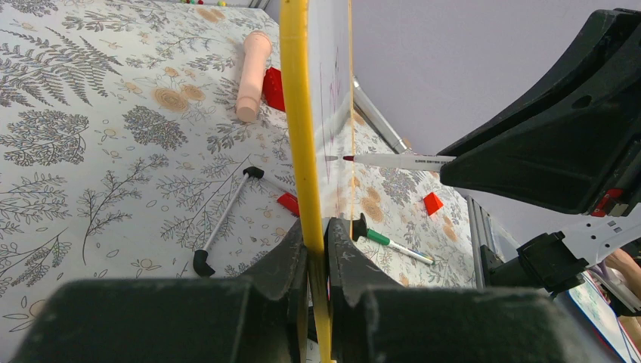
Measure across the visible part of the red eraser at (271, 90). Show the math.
Real size ~ 6.7 cm
Endpoints: (269, 67), (274, 107)
Size in the image = sqrt((274 - 269)**2 + (107 - 67)**2) = 40 px
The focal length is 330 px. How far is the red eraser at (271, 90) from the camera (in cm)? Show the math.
Distance from the camera = focal length * real size / size in the image = 330 * 6.7 / 40 = 55.3 cm
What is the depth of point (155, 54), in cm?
41.4
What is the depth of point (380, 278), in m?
0.08
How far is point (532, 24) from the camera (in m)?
0.66
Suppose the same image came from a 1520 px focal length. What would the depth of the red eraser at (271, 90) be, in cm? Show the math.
Distance from the camera = focal length * real size / size in the image = 1520 * 6.7 / 40 = 254.6 cm
